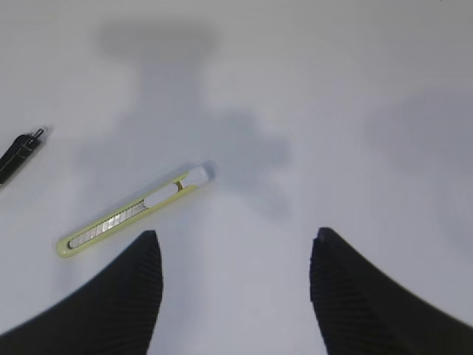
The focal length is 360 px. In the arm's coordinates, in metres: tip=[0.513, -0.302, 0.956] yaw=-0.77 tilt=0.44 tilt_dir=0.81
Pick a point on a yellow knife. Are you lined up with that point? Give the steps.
Yellow knife: pixel (134, 211)
Going straight down, the gripper lands at: (231, 198)
Gap right in the image ≈ -0.074 m
Gap up in the image ≈ -0.008 m
Image right, in the arm's axes = (cos(yaw), sin(yaw)) = (cos(-0.77), sin(-0.77)) = (0.718, -0.696)
Image up, in the arm's axes = (-sin(yaw), cos(yaw)) = (0.696, 0.718)
Move = gap right · image right + gap up · image up = -0.074 · (0.718, -0.696) + (-0.008) · (0.696, 0.718) = (-0.059, 0.046) m
New position = tip + move = (0.513, -0.302) + (-0.059, 0.046) = (0.454, -0.256) m
Length of the move = √((-0.059)² + 0.046²) = 0.075 m
Lined up (within 0.02 m)? 0.075 ≥ 0.02, so no
